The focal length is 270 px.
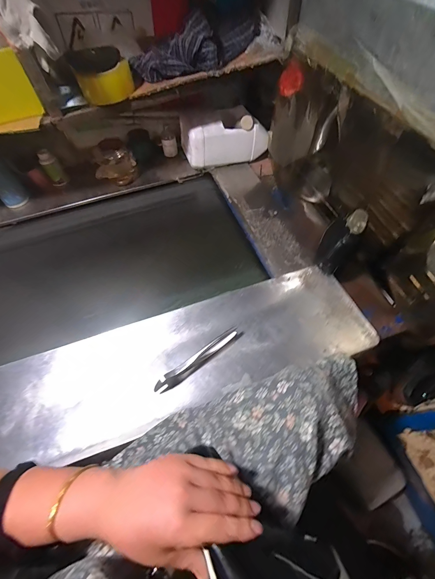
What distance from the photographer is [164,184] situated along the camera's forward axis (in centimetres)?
88.2

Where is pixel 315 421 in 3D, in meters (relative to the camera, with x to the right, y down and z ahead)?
(0.133, 0.179, 0.365)

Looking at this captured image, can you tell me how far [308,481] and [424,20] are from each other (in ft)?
2.217

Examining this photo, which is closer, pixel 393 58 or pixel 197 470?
pixel 197 470

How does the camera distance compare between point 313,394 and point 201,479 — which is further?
point 313,394

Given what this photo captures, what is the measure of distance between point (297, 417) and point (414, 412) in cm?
72.0

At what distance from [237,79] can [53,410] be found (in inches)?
41.29

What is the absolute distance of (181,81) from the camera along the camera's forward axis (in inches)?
25.25

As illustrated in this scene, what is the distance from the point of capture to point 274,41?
73.5 cm

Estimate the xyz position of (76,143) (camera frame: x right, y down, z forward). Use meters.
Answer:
(-0.482, -0.500, 0.919)

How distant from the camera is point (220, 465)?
1.005 feet

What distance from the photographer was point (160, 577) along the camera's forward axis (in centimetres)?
26.6

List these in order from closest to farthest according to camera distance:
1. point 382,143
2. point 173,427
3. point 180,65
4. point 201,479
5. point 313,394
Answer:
point 201,479 < point 313,394 < point 173,427 < point 382,143 < point 180,65

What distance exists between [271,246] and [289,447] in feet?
1.572

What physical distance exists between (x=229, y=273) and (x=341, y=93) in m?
0.474

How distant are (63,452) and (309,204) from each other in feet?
3.007

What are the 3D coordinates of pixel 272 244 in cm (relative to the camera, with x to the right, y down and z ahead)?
(14.6, -12.1, 71.3)

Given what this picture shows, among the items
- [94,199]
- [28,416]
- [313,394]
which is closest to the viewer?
[313,394]

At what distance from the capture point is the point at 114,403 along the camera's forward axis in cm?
51.7

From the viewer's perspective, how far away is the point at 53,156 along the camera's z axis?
2.712ft

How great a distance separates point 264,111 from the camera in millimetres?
979

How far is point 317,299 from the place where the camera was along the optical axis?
0.611m

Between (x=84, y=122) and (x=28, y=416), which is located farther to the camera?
(x=84, y=122)
